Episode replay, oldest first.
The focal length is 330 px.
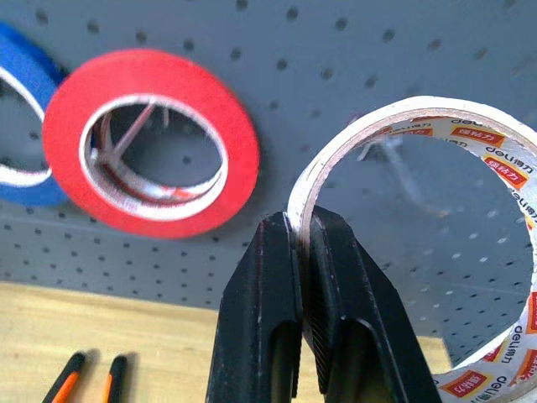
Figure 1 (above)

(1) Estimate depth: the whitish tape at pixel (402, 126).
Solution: About 8.5 centimetres.
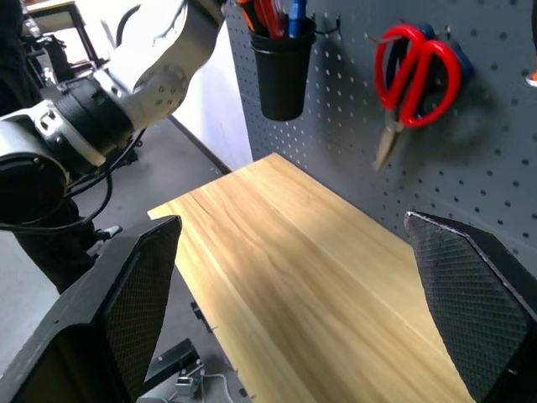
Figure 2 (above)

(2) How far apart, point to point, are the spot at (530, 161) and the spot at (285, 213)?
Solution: approx 34.7 centimetres
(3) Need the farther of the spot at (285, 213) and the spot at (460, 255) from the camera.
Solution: The spot at (285, 213), I'd say.
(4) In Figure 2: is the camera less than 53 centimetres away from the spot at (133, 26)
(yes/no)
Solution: Yes.
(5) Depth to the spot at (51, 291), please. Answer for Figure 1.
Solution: It's roughly 32.6 centimetres from the lens.
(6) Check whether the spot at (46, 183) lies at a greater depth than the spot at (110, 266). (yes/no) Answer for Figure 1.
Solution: No.
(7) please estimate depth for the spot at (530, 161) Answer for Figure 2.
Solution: Estimated at 29.0 centimetres.
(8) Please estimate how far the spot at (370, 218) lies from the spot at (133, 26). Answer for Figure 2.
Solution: Looks like 45.2 centimetres.
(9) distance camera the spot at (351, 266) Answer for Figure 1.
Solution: 6.8 centimetres from the camera.
